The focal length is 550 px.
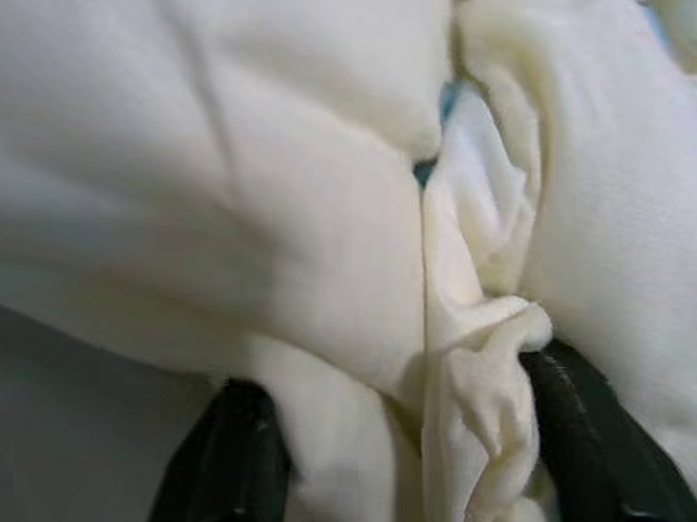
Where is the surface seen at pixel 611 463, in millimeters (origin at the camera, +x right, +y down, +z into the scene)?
(34, 26, 70)

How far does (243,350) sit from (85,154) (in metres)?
0.03

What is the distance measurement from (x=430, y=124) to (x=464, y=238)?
2.0 cm

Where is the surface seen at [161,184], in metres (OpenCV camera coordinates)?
(-0.022, -0.009, 0.065)

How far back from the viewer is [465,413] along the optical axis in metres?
0.08

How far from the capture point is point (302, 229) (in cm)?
7.4

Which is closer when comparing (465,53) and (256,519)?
(256,519)

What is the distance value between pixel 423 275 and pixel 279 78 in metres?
0.04

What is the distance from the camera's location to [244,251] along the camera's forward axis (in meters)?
0.07

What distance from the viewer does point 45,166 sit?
64 mm

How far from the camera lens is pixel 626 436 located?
2.91 inches

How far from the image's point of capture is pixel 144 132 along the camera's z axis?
62 millimetres

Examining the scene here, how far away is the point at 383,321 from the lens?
8.4cm

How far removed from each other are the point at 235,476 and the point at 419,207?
5.0cm

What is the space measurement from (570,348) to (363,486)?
4.1cm

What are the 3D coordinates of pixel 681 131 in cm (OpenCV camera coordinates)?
(5.8, -2.3, 9.6)

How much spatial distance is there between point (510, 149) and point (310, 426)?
0.06 metres

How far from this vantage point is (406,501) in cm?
9.0

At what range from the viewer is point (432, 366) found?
0.09m
